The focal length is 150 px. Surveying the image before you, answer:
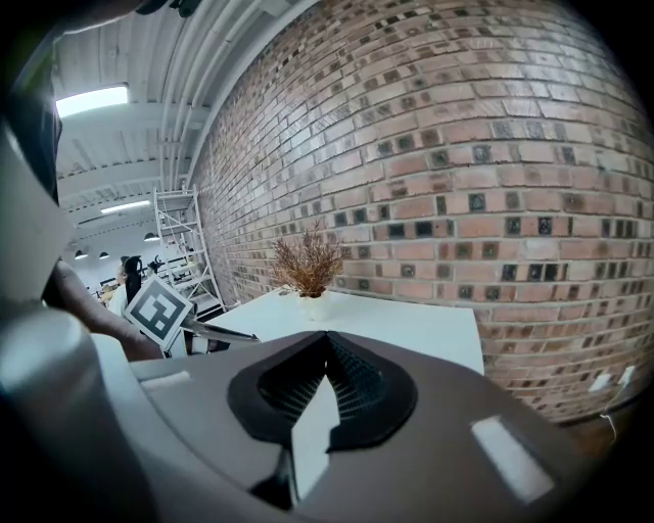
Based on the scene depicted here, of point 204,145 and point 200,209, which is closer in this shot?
point 204,145

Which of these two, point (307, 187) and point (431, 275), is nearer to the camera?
point (431, 275)

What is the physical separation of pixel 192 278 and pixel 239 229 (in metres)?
1.984

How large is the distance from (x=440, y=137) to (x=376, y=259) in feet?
1.307

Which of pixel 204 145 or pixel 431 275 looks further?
pixel 204 145

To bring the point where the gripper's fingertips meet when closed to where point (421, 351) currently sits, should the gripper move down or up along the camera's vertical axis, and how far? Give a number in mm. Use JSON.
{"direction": "down", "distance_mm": 147}

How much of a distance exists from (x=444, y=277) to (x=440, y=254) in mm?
66

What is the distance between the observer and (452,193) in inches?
12.21

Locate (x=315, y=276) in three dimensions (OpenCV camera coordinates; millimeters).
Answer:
(-33, 48, 388)

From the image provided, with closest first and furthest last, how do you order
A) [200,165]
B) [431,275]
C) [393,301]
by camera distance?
[431,275], [393,301], [200,165]

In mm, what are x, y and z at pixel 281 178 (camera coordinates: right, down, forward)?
(-217, -366, 652)

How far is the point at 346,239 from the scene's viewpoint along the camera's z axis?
21.04 inches

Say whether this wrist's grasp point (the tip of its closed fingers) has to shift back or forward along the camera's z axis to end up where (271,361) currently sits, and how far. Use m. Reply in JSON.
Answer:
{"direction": "back", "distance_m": 0.040}

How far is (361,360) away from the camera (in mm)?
71

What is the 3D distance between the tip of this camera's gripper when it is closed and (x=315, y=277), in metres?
0.284

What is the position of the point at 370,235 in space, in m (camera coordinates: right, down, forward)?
(0.134, -0.070, 0.479)

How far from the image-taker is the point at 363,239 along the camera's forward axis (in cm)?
49.7

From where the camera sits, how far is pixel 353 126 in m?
0.403

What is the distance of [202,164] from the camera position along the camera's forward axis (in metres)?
1.411

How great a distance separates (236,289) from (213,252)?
750mm

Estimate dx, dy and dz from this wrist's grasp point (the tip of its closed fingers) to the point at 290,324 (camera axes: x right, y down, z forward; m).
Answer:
(-0.110, 0.156, 0.344)

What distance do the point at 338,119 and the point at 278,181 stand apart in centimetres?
38.4

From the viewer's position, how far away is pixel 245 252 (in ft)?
3.496

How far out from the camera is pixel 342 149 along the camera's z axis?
1.472 feet

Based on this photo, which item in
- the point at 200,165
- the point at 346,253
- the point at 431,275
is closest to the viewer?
the point at 431,275

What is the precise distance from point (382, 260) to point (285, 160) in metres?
0.588

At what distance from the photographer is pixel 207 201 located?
1.453m
